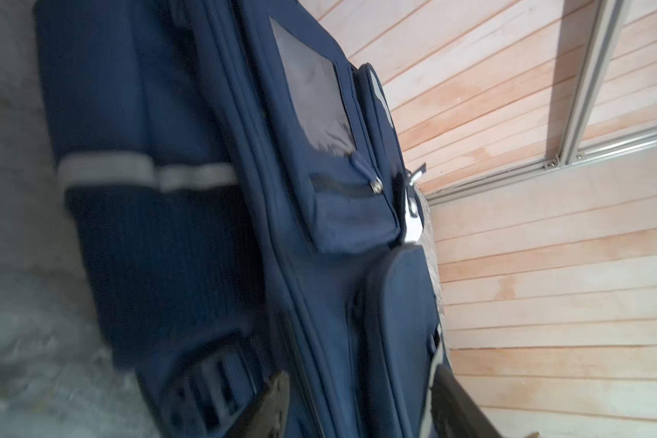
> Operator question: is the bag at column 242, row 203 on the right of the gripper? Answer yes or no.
no
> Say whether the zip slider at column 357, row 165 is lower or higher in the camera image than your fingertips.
Higher.
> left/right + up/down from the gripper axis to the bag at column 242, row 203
Left by 6 cm, then up by 4 cm.
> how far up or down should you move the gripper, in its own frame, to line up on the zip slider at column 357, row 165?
Up by 4 cm.
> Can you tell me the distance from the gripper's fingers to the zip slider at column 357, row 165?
roughly 16 cm
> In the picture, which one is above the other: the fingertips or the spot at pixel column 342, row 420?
The fingertips.
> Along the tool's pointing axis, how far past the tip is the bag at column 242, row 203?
Roughly 7 cm.
